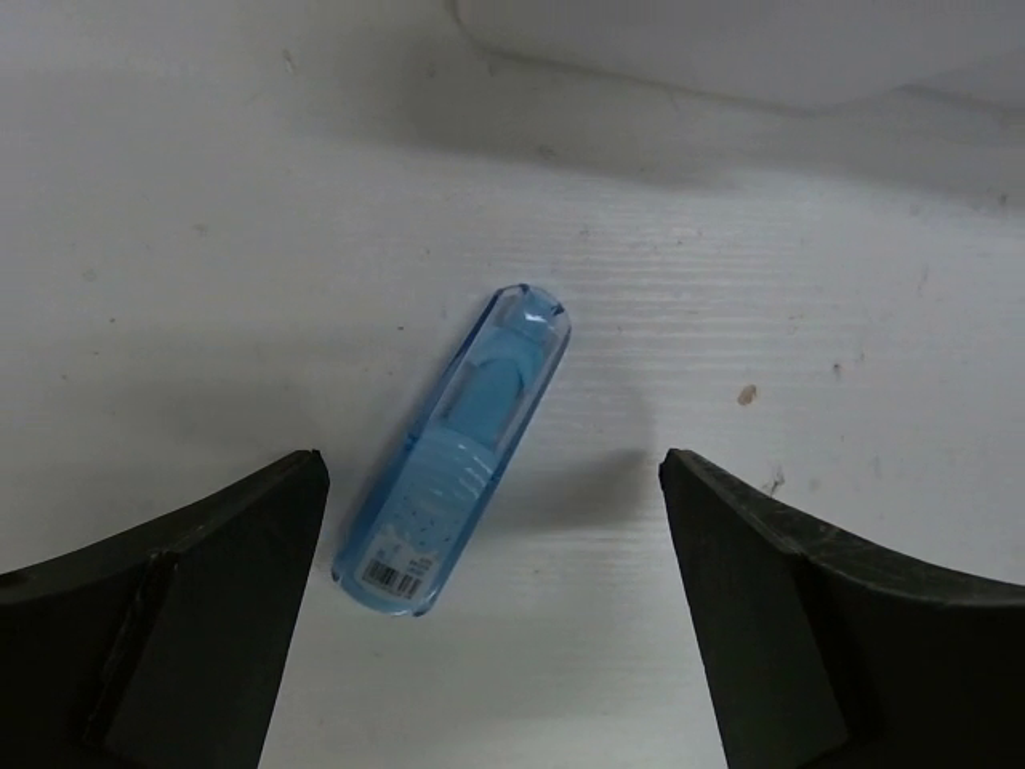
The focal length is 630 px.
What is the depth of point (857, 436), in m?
0.164
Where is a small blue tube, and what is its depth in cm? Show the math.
Position in the image: (414, 524)
Opposite edges: (370, 606), (539, 289)
Size in the image = √((539 − 370)² + (606 − 289)²) = 359 px
Physical size ≈ 8.4 cm
Distance from the camera = focal length × physical size / size in the image = 630 × 8.4 / 359 = 14.7 cm
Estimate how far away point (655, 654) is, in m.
0.174
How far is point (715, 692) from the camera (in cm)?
11.3
